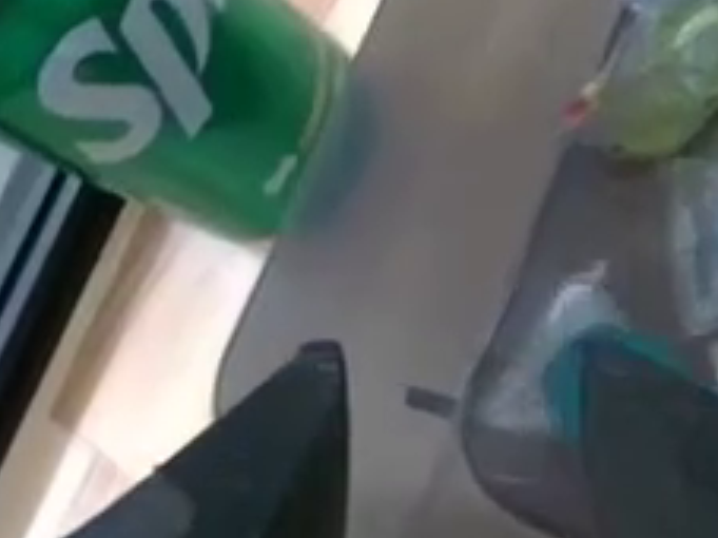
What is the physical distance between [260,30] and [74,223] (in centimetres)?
10.9

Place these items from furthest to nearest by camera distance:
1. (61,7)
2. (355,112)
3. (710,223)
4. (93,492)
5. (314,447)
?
1. (93,492)
2. (355,112)
3. (710,223)
4. (61,7)
5. (314,447)

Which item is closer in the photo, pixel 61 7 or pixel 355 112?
pixel 61 7

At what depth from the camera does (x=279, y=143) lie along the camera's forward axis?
0.819ft

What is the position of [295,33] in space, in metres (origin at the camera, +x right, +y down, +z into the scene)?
(-0.015, -0.058, 0.251)

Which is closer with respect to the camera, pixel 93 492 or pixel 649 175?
pixel 649 175

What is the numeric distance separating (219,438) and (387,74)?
213 mm

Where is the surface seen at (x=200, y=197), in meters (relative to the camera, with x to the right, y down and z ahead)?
(-0.038, -0.018, 0.249)

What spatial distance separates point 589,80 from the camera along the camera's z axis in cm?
24.3

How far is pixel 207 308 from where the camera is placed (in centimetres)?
29.6

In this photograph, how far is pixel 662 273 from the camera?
0.722ft

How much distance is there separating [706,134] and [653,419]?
14.9cm

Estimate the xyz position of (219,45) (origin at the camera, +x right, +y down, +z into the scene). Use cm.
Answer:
(-3.0, -4.9, 22.2)

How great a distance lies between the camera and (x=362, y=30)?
0.958 feet

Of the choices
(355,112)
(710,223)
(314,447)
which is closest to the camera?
(314,447)

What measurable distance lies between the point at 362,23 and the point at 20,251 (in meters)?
0.125

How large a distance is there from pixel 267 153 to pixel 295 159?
11 millimetres

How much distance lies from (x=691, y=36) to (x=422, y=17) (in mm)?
81

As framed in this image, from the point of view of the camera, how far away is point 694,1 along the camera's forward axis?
9.07 inches

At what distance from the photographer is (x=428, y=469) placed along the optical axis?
24.8 centimetres

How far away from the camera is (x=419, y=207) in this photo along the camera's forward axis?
26.6 centimetres

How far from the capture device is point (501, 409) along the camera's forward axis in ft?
0.786
